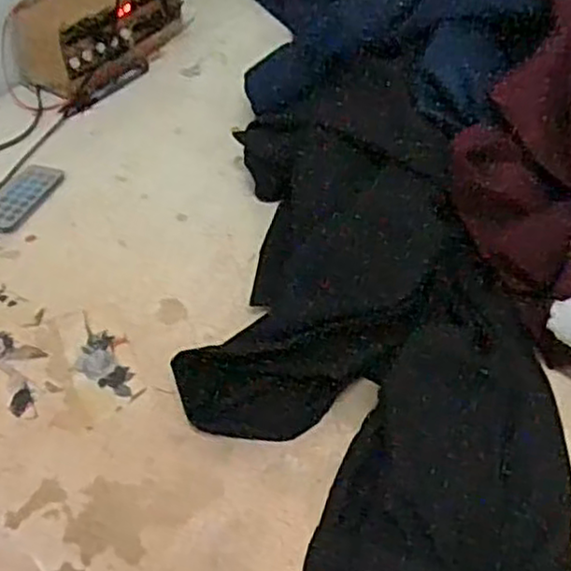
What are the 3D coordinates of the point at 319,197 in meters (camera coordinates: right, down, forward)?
(0.025, -0.065, 0.545)

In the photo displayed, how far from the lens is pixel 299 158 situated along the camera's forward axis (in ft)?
1.886

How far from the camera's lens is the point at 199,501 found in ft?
1.364

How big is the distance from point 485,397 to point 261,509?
0.147 m

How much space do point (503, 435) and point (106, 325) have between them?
0.279 metres

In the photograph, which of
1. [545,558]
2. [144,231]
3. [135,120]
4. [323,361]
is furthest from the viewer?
[135,120]

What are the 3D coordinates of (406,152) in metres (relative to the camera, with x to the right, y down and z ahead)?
(0.086, -0.094, 0.526)

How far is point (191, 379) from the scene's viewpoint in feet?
1.465

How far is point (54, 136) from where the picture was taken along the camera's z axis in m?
0.687

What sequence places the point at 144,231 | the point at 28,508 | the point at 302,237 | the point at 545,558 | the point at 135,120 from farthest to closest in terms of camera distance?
the point at 135,120, the point at 144,231, the point at 302,237, the point at 28,508, the point at 545,558

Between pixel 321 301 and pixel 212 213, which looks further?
pixel 212 213

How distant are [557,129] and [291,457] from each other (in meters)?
0.279

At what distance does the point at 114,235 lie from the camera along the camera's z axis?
0.589m

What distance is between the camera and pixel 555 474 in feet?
1.303

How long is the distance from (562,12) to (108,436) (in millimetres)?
430

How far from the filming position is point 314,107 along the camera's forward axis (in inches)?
23.42

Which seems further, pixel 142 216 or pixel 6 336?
pixel 142 216

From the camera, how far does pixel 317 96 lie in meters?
0.600

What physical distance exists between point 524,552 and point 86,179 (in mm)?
465

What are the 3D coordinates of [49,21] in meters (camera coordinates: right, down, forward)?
(-0.235, -0.263, 0.723)

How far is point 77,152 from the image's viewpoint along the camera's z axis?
66.9 centimetres

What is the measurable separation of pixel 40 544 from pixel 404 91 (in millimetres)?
401
